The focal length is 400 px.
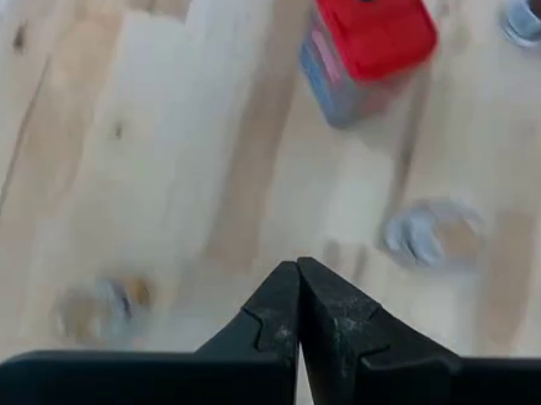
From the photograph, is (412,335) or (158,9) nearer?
(412,335)

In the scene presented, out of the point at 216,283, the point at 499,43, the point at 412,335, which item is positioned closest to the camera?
the point at 412,335

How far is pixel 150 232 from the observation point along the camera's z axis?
262 millimetres

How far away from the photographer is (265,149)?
26.9 centimetres

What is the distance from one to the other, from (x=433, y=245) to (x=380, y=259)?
36mm

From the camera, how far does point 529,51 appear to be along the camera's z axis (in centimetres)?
27.9

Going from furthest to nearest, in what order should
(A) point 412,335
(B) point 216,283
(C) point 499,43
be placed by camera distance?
(C) point 499,43
(B) point 216,283
(A) point 412,335

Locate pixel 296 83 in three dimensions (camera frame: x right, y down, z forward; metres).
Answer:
(0.017, -0.081, 0.274)

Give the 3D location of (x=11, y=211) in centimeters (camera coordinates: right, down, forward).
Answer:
(-17.6, 0.6, 26.3)

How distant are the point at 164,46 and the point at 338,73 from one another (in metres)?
0.136

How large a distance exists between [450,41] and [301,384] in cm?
25.1

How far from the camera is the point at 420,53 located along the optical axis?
193mm

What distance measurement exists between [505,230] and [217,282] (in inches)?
7.52

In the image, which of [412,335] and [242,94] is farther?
[242,94]

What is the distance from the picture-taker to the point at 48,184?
0.265m

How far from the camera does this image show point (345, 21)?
19.2cm

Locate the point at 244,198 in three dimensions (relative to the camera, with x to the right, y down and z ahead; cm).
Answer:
(-1.7, -0.2, 26.5)

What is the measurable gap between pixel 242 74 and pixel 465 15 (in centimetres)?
16.0

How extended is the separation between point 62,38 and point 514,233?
1.103ft

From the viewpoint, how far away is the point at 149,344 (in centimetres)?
25.4

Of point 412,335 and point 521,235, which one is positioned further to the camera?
point 521,235

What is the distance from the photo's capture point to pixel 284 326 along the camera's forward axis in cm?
6.7

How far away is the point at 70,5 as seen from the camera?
280 mm
